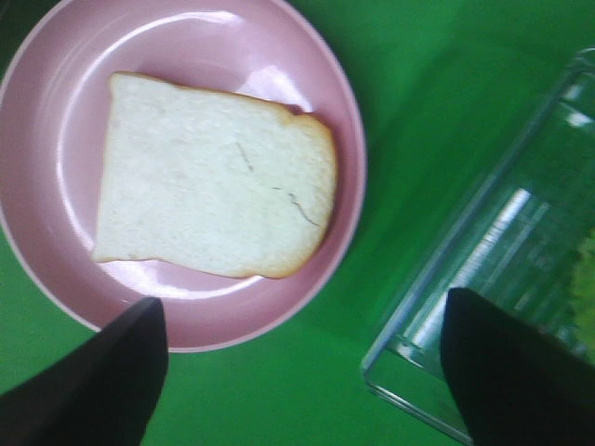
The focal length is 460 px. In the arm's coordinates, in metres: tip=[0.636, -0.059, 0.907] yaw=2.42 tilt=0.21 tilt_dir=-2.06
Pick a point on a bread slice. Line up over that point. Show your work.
Bread slice: pixel (219, 178)
Going straight down, the gripper lands at: (304, 226)
Gap right in the picture ≈ -0.046 m
Gap up in the picture ≈ 0.025 m
Picture right, in the arm's axes = (cos(yaw), sin(yaw)) = (cos(2.42), sin(2.42)) = (-0.751, 0.661)
Picture up, in the arm's axes = (-sin(yaw), cos(yaw)) = (-0.661, -0.751)
Move = gap right · picture right + gap up · picture up = -0.046 · (-0.751, 0.661) + 0.025 · (-0.661, -0.751) = (0.018, -0.049) m
New position = tip + move = (0.636, -0.059) + (0.018, -0.049) = (0.654, -0.108) m
Length of the move = √(0.018² + (-0.049)²) = 0.052 m
Lined up before moving (within 0.02 m)? 0.052 ≥ 0.02, so no
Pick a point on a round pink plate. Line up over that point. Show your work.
Round pink plate: pixel (255, 48)
Going straight down, the gripper lands at: (304, 226)
Gap right in the picture ≈ -0.027 m
Gap up in the picture ≈ 0.095 m
Picture right, in the arm's axes = (cos(yaw), sin(yaw)) = (cos(2.42), sin(2.42)) = (-0.751, 0.661)
Picture up, in the arm's axes = (-sin(yaw), cos(yaw)) = (-0.661, -0.751)
Move = gap right · picture right + gap up · picture up = -0.027 · (-0.751, 0.661) + 0.095 · (-0.661, -0.751) = (-0.043, -0.089) m
New position = tip + move = (0.636, -0.059) + (-0.043, -0.089) = (0.593, -0.148) m
Length of the move = √((-0.043)² + (-0.089)²) = 0.099 m
Lined up before moving (within 0.02 m)? 0.099 ≥ 0.02, so no
